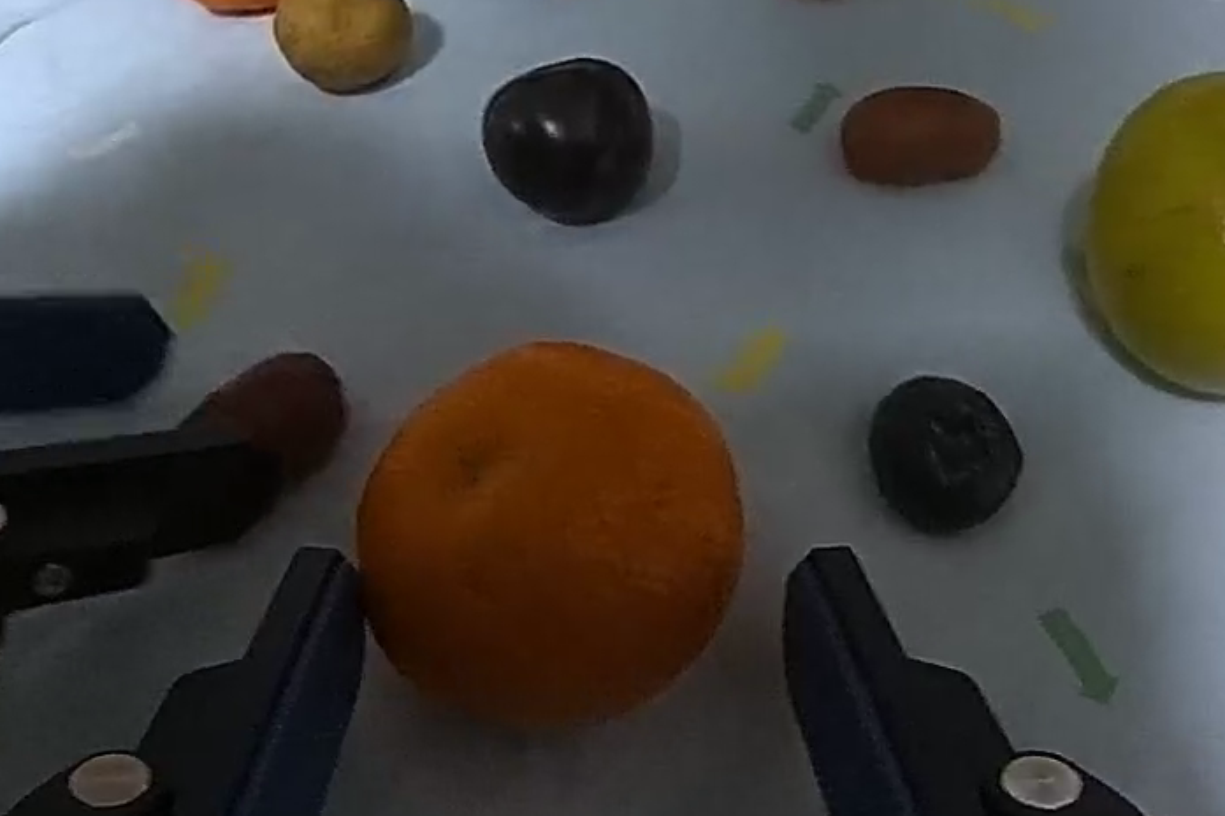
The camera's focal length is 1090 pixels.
If the glossy dark plum and the oblong reddish-brown date were packed in a box in reverse order from how the photo shows them, which side would the oblong reddish-brown date be on, right or left?
=> left
If the glossy dark plum is struck on the side facing away from the oblong reddish-brown date, which way does it get knocked from the camera's view, left or right?
=> right
